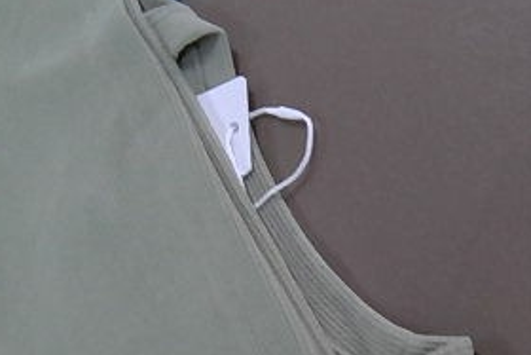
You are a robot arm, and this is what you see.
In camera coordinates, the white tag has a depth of 0.310 m.
